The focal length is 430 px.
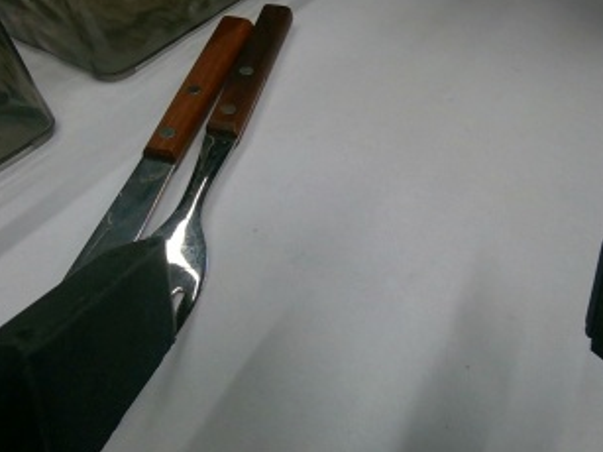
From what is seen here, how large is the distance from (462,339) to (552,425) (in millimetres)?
33

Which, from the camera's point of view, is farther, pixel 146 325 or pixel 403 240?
pixel 403 240

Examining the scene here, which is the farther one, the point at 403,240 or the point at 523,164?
the point at 523,164

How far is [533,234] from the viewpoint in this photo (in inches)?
6.01

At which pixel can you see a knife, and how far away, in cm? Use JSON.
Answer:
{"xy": [136, 197], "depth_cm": 15.4}

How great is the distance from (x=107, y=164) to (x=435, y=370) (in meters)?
0.140

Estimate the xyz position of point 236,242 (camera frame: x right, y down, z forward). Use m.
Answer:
(-0.022, 0.006, 0.149)

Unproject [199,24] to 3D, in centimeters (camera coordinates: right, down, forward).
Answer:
(-5.2, -10.3, 22.3)

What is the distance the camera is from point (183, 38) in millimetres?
220

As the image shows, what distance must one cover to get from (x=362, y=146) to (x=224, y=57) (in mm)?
74

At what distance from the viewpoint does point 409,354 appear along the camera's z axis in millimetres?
127

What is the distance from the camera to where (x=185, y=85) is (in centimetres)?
18.3

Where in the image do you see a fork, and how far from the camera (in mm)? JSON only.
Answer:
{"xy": [181, 250], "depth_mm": 145}

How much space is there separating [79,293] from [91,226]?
9.4 cm

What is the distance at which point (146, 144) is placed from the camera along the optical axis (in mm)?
176

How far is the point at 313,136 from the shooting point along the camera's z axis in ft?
0.593

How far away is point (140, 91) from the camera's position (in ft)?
0.642

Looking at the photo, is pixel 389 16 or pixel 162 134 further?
pixel 389 16

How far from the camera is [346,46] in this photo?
0.222 m
